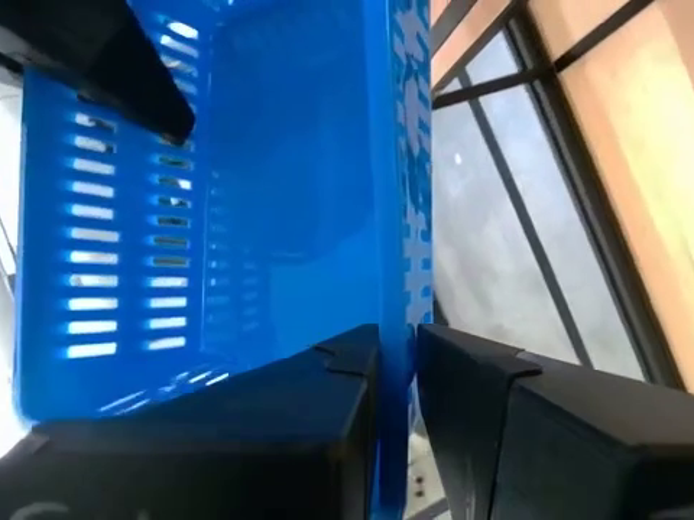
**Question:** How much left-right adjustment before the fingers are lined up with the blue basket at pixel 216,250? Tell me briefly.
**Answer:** About 69 mm to the left, I think.

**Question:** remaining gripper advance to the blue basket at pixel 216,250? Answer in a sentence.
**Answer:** It's 84 mm.

